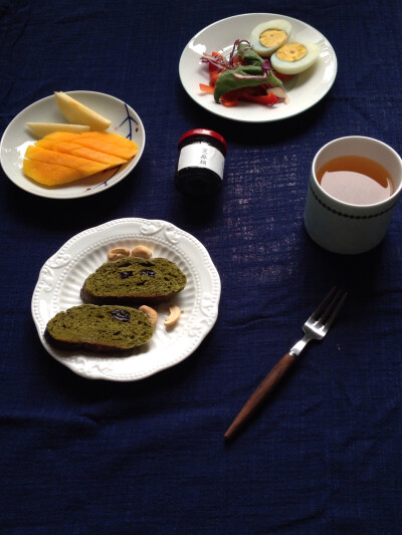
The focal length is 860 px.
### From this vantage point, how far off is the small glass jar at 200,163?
91.4 cm

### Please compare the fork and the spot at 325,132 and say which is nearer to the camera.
the fork

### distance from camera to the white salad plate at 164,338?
84.9 cm

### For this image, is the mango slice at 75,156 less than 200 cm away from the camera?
yep

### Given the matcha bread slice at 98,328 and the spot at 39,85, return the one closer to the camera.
the matcha bread slice at 98,328

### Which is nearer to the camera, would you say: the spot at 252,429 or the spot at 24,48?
the spot at 252,429

